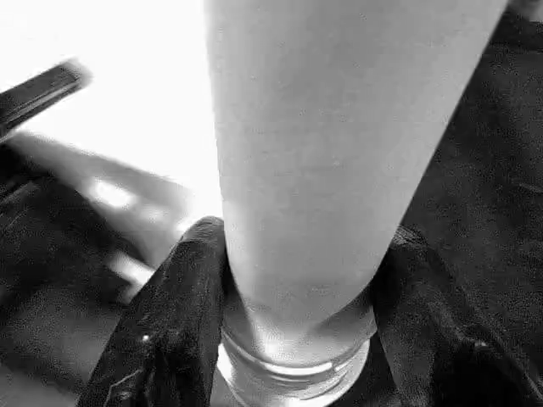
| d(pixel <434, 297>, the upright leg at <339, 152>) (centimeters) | 4 |
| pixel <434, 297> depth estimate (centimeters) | 7 |
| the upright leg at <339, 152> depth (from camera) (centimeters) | 5 |
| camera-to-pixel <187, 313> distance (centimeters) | 6 |
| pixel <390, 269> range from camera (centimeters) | 8 |
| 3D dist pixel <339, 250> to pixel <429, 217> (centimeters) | 15 |
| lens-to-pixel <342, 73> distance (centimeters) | 4 |
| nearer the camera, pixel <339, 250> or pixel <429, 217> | pixel <339, 250> |
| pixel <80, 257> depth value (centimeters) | 16 |
